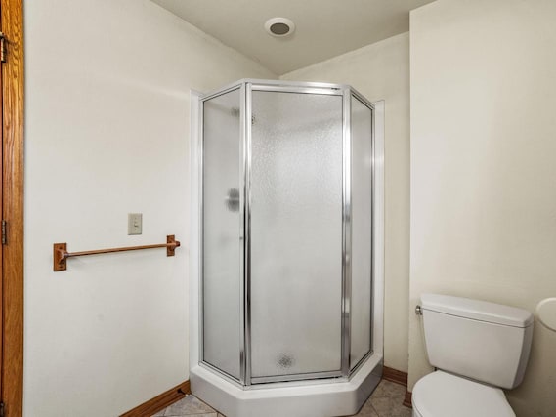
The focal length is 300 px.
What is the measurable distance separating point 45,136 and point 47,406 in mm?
1213

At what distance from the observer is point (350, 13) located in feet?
5.94

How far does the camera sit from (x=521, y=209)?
145 cm

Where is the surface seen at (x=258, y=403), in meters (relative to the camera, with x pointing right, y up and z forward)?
(-0.10, -1.06, 1.62)

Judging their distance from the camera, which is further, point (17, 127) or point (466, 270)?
point (466, 270)

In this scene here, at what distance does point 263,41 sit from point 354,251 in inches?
62.9

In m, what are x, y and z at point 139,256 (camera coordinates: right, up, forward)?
(-0.78, -0.27, 1.70)

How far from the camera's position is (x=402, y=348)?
2.06 m

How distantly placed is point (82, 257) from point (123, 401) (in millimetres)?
829

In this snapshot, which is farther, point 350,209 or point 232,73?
point 232,73

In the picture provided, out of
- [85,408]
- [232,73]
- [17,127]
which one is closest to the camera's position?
[17,127]

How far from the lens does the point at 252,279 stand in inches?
67.7

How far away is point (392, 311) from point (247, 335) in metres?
1.06

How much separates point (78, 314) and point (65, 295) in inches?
4.7

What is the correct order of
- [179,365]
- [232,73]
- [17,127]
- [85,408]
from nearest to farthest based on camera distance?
[17,127] → [85,408] → [179,365] → [232,73]

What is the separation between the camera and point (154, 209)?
69.5 inches

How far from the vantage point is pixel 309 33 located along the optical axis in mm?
2030

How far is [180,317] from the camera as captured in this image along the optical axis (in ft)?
6.23

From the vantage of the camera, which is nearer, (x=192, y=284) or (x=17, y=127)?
(x=17, y=127)

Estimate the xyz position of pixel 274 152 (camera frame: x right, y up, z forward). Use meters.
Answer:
(-0.02, 0.32, 1.71)

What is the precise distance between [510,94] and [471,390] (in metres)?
1.41

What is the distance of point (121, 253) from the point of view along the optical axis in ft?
5.30

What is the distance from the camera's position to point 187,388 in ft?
6.26
